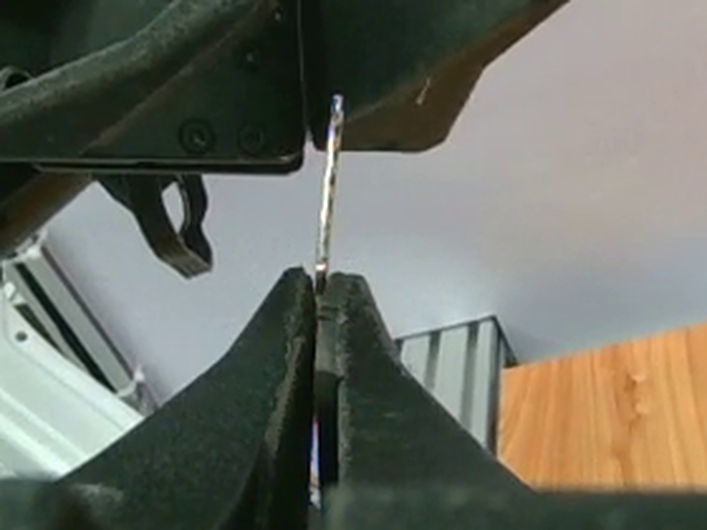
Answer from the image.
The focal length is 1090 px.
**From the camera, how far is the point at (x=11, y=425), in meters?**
About 0.504 meters.

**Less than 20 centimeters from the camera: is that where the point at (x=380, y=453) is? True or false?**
True.

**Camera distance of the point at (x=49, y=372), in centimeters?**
About 51.7 centimeters.

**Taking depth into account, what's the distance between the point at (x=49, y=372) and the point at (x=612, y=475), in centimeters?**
About 32.2 centimeters.

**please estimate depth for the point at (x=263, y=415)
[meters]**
About 0.094 meters.

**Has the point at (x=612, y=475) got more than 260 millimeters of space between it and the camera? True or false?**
True.

